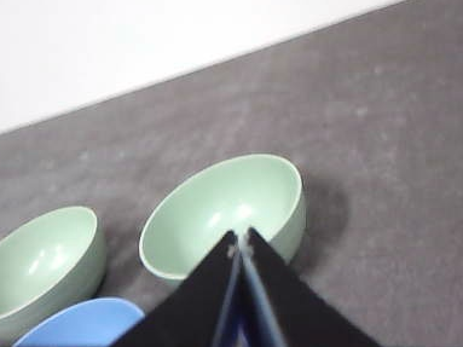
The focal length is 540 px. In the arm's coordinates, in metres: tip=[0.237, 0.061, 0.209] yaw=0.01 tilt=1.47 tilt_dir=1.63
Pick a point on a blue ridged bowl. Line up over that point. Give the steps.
Blue ridged bowl: at (81, 323)
Spot straight below the gripper: below the image
Offset right in the image ≈ -0.184 m
Offset up in the image ≈ 0.179 m
Image right, in the arm's axes = (cos(yaw), sin(yaw)) = (cos(0.01), sin(0.01)) = (1.000, 0.010)
Image up, in the arm's axes = (-sin(yaw), cos(yaw)) = (-0.010, 1.000)
Move = offset right * image right + offset up * image up = -0.184 * (1.000, 0.010) + 0.179 * (-0.010, 1.000) = (-0.186, 0.177) m
Target = tip + move = (0.237, 0.061) + (-0.186, 0.177) = (0.051, 0.238) m
Length of the move = sqrt((-0.186)^2 + 0.177^2) = 0.257 m
Lined up before the move (within 0.02 m)? 0.257 >= 0.02, so no
